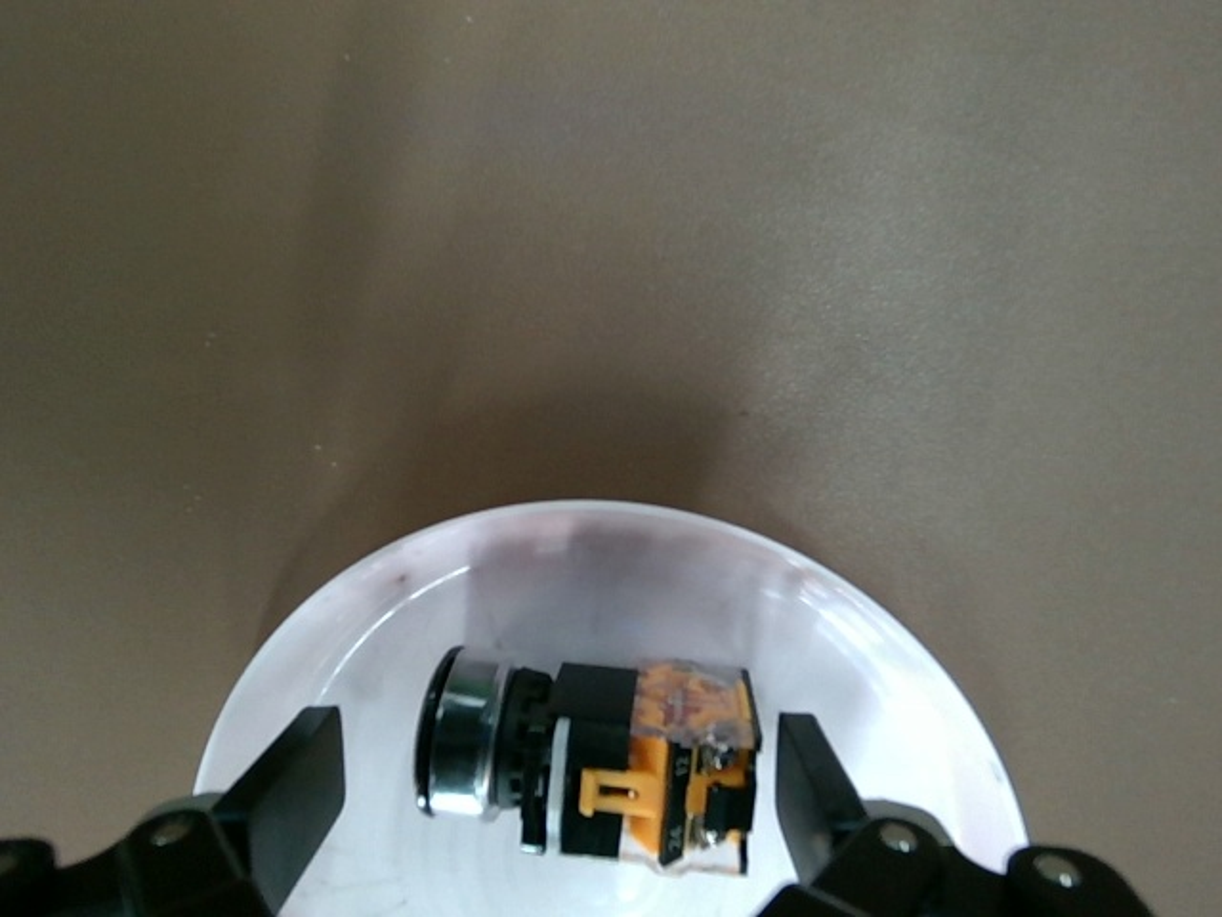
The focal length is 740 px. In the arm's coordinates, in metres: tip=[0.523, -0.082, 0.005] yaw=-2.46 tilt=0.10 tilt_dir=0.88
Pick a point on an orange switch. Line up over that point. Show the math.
Orange switch: pixel (611, 767)
Where the gripper would land: (567, 730)
Gap right in the picture ≈ 0.011 m
Gap up in the picture ≈ 0.004 m
Picture right, in the arm's axes = (cos(yaw), sin(yaw)) = (cos(-2.46), sin(-2.46)) = (-0.777, -0.630)
Picture up, in the arm's axes = (-sin(yaw), cos(yaw)) = (0.630, -0.777)
Move = gap right · picture right + gap up · picture up = 0.011 · (-0.777, -0.630) + 0.004 · (0.630, -0.777) = (-0.006, -0.010) m
Goal = tip + move = (0.523, -0.082) + (-0.006, -0.010) = (0.517, -0.092) m
Length of the move = √((-0.006)² + (-0.010)²) = 0.012 m
Lined up before moving (within 0.02 m)? 0.012 < 0.02, so yes
